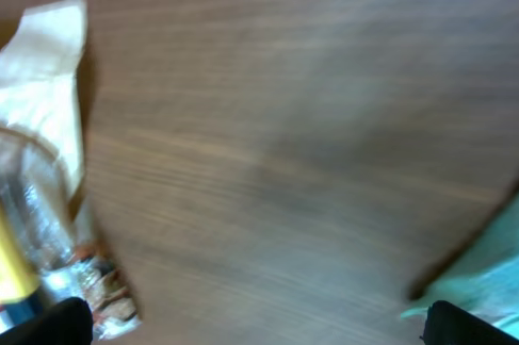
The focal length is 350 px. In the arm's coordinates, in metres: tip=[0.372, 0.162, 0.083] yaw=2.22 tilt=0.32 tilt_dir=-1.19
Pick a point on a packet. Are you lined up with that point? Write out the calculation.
Packet: at (0, 64)
Spot straight below the gripper: (316, 202)
Error right in the image ≈ -0.164 m
Error up in the image ≈ 0.067 m
Image right, in the arm's axes = (cos(yaw), sin(yaw)) = (cos(2.22), sin(2.22)) = (-0.605, 0.797)
Image up, in the arm's axes = (-sin(yaw), cos(yaw)) = (-0.797, -0.605)
Move = error right × image right + error up × image up = -0.164 × (-0.605, 0.797) + 0.067 × (-0.797, -0.605) = (0.046, -0.171) m
Goal = tip + move = (0.372, 0.162) + (0.046, -0.171) = (0.418, -0.009) m
Distance to move = √(0.046² + (-0.171)²) = 0.177 m
Lined up (within 0.02 m)? 0.177 ≥ 0.02, so no
